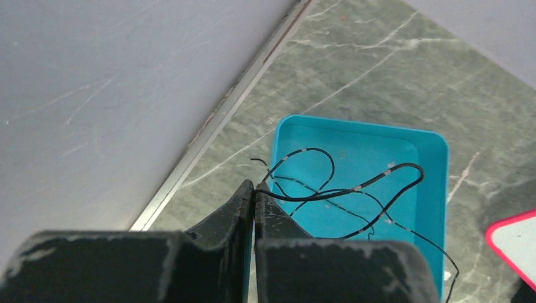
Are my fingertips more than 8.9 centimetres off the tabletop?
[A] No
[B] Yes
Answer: [B]
